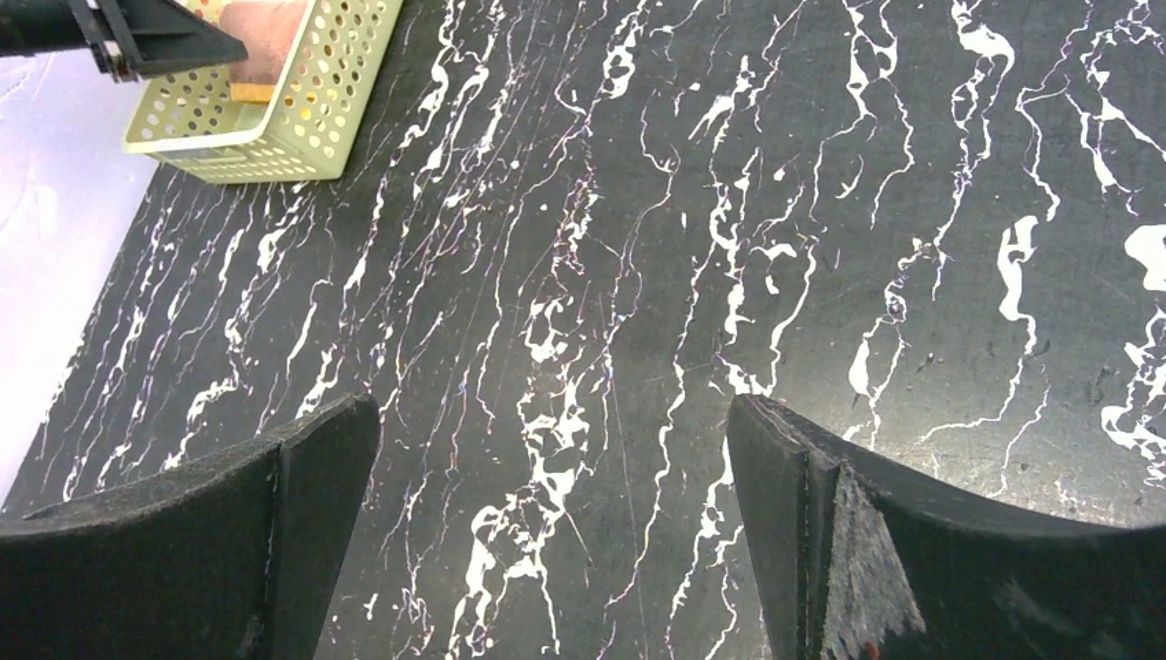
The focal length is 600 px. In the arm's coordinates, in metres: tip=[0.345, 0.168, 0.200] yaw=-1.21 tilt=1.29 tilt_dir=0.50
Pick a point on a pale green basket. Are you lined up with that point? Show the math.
Pale green basket: pixel (237, 143)
Where the gripper would land if it went straight down: (724, 488)
Error right in the picture ≈ -0.332 m
Error up in the picture ≈ 0.276 m
Picture right, in the arm's axes = (cos(yaw), sin(yaw)) = (cos(-1.21), sin(-1.21)) = (0.353, -0.936)
Picture up, in the arm's axes = (-sin(yaw), cos(yaw)) = (0.936, 0.353)
Move = error right * picture right + error up * picture up = -0.332 * (0.353, -0.936) + 0.276 * (0.936, 0.353) = (0.141, 0.408) m
Goal = tip + move = (0.345, 0.168) + (0.141, 0.408) = (0.486, 0.576) m
Distance to move = sqrt(0.141^2 + 0.408^2) = 0.432 m
Lined up (within 0.02 m)? 0.432 >= 0.02, so no
